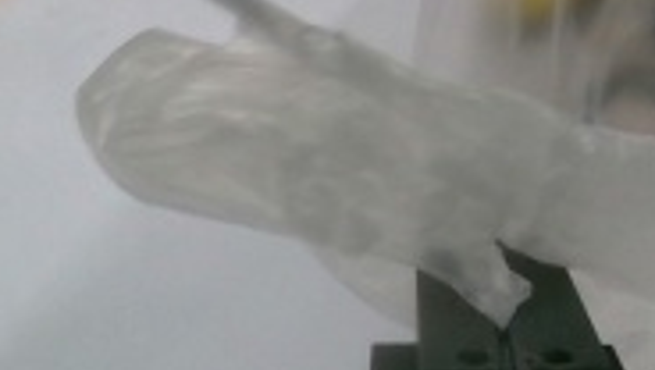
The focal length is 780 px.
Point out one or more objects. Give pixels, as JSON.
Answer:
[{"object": "plastic bag", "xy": [368, 161]}]

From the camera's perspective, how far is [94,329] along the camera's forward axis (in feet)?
0.805

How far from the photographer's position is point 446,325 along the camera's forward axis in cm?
8.9

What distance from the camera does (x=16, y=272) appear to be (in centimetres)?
26.4

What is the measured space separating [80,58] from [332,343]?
18.8 cm

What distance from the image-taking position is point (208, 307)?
0.250 meters

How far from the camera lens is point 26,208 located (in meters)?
0.285

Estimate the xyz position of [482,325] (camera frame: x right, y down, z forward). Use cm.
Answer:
(1.8, 1.7, 8.9)

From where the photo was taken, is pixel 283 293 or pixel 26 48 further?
pixel 26 48

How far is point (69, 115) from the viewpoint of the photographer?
324 millimetres

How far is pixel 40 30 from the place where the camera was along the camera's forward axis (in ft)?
1.212

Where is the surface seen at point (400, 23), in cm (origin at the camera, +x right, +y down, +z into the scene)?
(3.5, -7.5, 36.9)

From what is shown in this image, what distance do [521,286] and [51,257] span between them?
0.685ft

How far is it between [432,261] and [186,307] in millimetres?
154

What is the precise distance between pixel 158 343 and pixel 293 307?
4.3cm

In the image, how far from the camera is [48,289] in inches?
10.15
